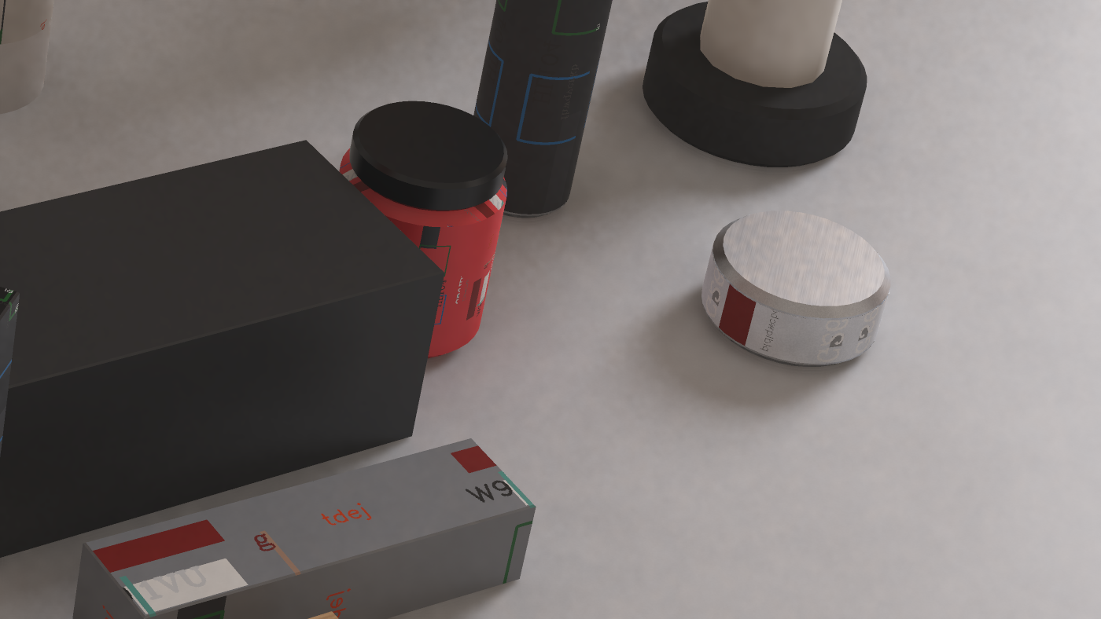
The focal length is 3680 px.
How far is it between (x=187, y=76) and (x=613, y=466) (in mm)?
340

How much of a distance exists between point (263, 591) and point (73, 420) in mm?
105

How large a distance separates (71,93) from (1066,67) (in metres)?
0.548

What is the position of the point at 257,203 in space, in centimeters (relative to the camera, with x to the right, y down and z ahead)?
(-12.5, -4.6, 157.2)

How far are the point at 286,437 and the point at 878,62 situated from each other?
51.9 cm

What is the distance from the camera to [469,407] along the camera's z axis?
1.632m

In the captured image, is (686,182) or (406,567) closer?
(406,567)

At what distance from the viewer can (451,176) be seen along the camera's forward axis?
1603mm

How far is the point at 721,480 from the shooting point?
5.320 feet

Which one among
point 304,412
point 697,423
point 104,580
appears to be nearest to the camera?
point 104,580

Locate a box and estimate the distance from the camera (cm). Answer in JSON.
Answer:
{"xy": [322, 547], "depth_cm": 146.9}

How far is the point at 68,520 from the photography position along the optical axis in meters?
1.502

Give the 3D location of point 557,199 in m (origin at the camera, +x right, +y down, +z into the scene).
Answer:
(0.004, -0.053, 1.763)

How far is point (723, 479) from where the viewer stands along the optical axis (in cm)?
162.2

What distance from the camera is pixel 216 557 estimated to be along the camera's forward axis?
1.452 metres

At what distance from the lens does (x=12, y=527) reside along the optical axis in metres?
1.484

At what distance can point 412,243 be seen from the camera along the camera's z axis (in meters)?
1.569

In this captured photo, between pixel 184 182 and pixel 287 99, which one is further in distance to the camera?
pixel 287 99
